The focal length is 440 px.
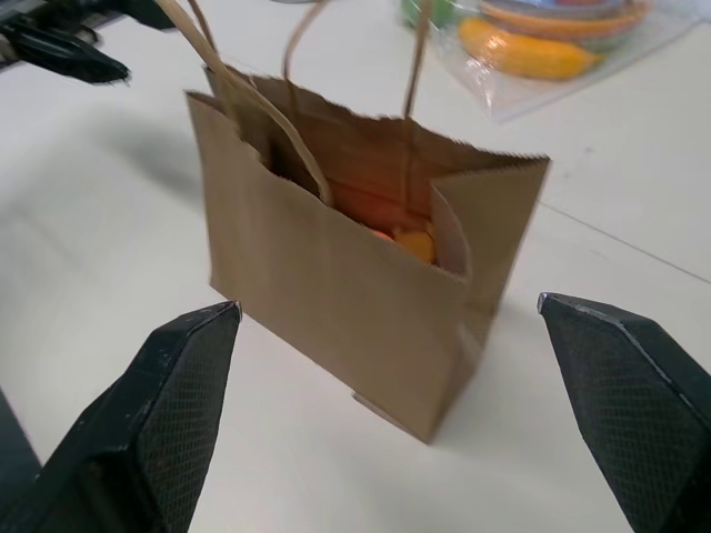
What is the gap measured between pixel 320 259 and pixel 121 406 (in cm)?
16.4

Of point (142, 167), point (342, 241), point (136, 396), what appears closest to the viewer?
point (136, 396)

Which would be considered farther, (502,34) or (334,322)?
(502,34)

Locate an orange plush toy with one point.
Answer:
[410, 243]

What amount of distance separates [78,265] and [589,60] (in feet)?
1.858

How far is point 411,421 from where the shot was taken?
9.92 inches

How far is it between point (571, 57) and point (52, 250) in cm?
55.9

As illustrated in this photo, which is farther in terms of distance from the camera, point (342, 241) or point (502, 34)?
point (502, 34)

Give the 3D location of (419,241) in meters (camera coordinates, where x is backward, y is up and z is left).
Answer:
(-0.234, 0.013, -0.038)

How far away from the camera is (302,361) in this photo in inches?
11.66

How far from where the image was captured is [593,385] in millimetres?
81

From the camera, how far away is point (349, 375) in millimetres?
273

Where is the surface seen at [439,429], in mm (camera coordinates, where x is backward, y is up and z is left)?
(-258, -97, -54)

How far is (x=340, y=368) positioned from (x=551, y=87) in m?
0.417

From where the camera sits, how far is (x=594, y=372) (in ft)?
0.264

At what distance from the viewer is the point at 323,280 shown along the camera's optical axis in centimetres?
23.0

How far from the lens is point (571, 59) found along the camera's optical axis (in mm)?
479

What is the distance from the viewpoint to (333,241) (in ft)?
0.677
